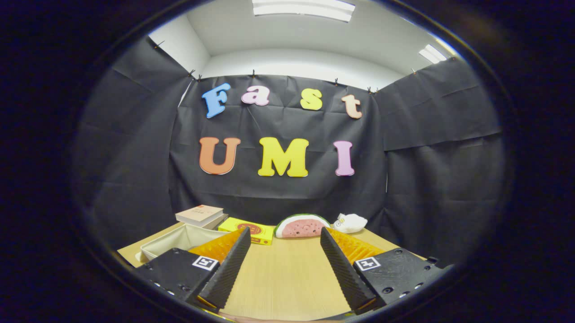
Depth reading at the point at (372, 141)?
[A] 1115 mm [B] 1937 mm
A
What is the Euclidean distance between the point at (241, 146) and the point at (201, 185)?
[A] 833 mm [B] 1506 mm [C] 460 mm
C
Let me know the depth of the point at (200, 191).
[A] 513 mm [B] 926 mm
B
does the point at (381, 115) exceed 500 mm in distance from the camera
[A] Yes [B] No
A
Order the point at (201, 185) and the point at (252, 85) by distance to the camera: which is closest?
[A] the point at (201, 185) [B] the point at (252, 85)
A
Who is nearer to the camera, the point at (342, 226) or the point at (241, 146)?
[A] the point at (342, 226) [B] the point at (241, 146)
A
